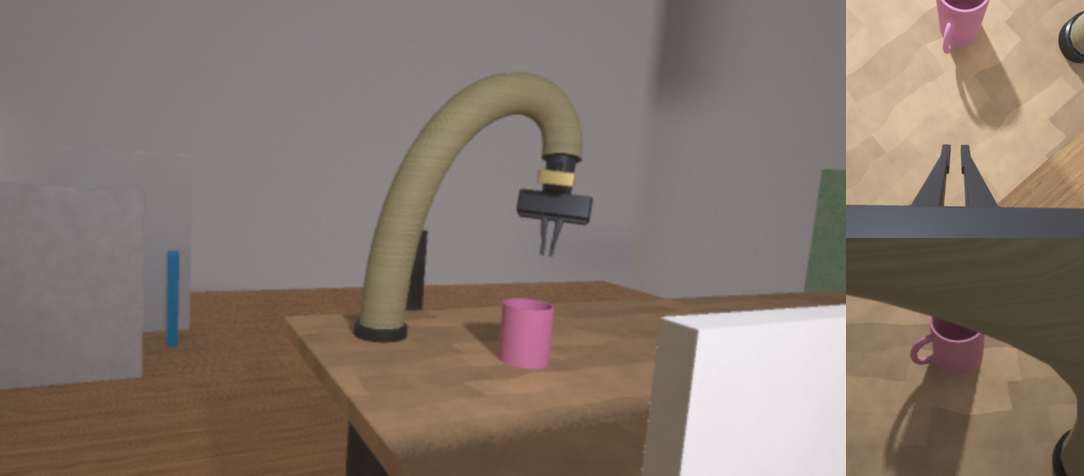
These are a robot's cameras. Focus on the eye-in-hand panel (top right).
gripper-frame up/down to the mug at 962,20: up: 5.1in
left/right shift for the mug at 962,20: right: 0.3in
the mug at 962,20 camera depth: 7.5in
